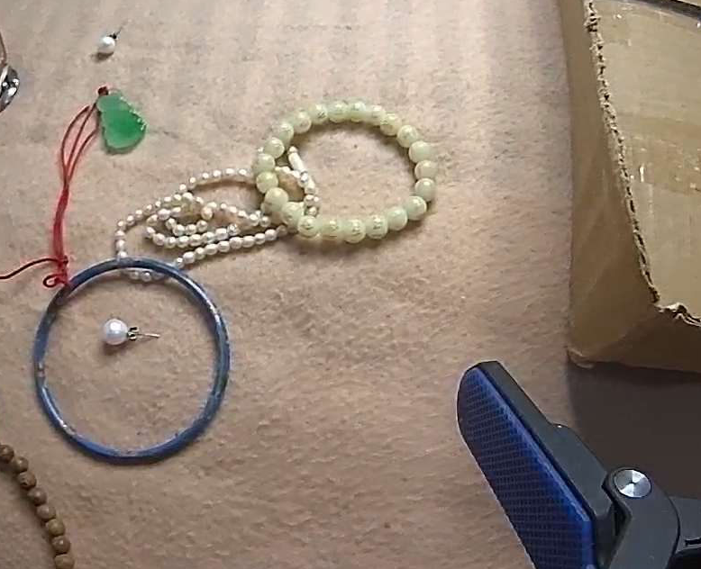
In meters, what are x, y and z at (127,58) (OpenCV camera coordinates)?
(-0.096, -0.100, 0.215)

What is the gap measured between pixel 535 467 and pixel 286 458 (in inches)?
3.76

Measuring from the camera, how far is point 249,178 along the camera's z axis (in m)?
0.193

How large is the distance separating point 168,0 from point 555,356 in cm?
22.3

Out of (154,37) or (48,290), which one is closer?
(48,290)

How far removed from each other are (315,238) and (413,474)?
3.29 inches

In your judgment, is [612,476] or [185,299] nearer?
[612,476]

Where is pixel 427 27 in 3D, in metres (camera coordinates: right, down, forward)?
(0.036, -0.105, 0.214)

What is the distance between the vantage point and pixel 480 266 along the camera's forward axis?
0.595 ft

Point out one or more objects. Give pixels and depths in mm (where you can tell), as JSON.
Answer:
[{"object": "dark blue bangle", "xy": [132, 360]}, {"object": "white pearl necklace", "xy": [200, 219]}, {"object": "jade pendant", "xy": [120, 124], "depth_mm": 203}, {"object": "pale green bead bracelet", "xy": [349, 174]}]

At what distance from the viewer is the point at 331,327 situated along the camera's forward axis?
177 millimetres

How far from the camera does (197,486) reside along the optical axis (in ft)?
0.532

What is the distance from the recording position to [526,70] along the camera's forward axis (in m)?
0.205

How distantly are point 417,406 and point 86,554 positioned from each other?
0.118 meters

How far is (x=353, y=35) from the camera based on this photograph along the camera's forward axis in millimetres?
213

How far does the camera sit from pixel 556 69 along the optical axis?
205 millimetres

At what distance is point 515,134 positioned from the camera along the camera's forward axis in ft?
0.644

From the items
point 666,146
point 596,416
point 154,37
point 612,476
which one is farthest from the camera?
point 154,37
